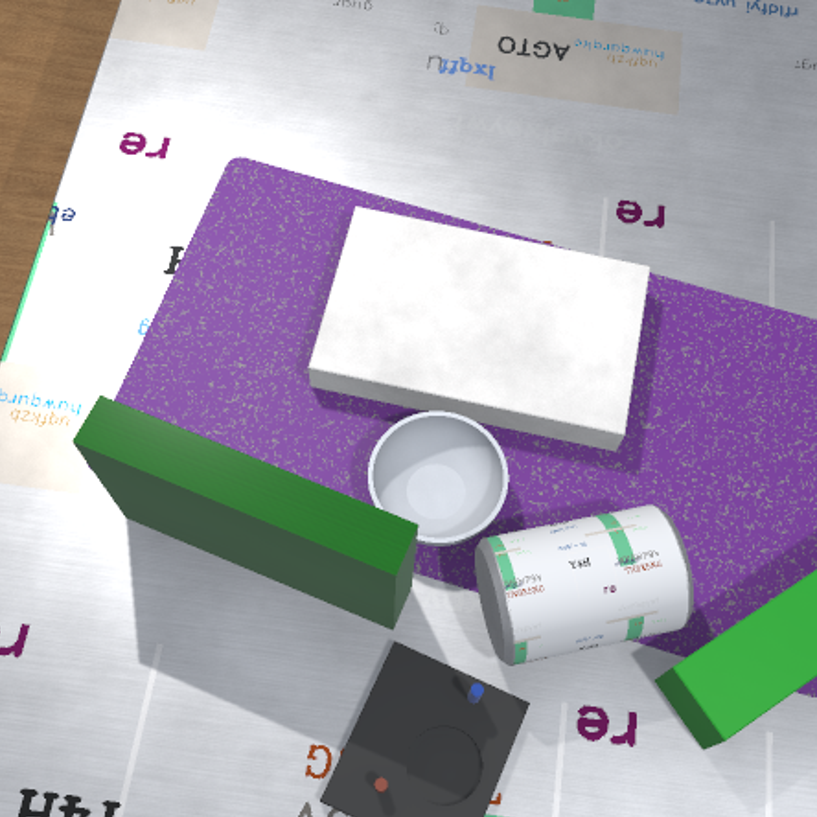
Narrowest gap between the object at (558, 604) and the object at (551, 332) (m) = 0.05
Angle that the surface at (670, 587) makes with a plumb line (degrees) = 58
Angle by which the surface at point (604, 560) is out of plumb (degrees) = 87
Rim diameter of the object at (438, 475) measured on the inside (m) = 0.08
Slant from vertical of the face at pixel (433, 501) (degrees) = 90
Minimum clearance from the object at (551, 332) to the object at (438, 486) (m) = 0.01
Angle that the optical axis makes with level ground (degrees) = 65
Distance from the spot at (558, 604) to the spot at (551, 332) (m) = 0.20
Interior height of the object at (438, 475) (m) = 0.03
